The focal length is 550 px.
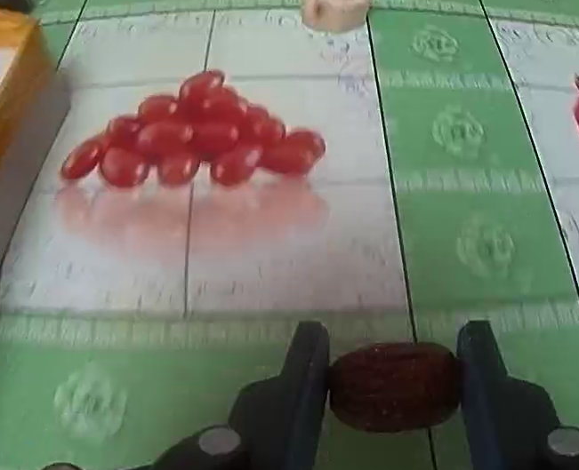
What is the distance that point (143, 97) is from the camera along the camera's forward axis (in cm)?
20.5

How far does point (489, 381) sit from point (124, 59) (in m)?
0.19

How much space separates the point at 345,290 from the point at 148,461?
78 millimetres

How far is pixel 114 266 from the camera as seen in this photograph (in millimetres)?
171

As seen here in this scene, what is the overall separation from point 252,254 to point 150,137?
0.203 feet

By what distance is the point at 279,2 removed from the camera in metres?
0.23

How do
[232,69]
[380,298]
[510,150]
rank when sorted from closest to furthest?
[380,298]
[510,150]
[232,69]

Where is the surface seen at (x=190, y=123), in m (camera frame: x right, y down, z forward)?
(-0.037, -0.041, 0.198)

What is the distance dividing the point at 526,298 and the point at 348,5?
0.446 ft

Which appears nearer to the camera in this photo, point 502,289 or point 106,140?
point 502,289

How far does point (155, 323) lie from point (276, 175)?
0.06 metres

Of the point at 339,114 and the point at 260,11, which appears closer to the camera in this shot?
the point at 339,114

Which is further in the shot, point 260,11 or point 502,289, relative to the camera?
point 260,11

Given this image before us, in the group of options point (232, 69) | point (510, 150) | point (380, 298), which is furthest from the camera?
point (232, 69)

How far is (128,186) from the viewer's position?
185 mm

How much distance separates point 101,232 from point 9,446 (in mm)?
77

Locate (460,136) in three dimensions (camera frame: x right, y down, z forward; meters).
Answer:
(0.063, -0.037, 0.194)

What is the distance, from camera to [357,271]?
16.8 cm

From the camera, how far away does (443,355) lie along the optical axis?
112mm

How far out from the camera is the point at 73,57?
218 millimetres

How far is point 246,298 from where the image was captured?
165mm

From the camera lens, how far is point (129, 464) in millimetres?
140

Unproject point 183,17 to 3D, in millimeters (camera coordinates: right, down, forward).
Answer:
(-51, -96, 230)
